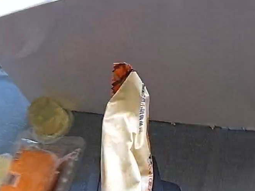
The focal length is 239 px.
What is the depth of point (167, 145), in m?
0.184
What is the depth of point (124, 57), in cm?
15.6
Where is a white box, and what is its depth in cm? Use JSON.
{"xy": [185, 52], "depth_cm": 13.6}
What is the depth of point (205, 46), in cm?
12.7
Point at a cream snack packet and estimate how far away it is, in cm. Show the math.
Pixel: (127, 157)
Edge pixels: (100, 163), (152, 164)
Span in the image = √((152 − 100)² + (164 − 163)²) = 52 px
Actual span ≈ 1.8 cm
Depth = focal length × actual span / span in the image = 239 × 1.8 / 52 = 8.3 cm
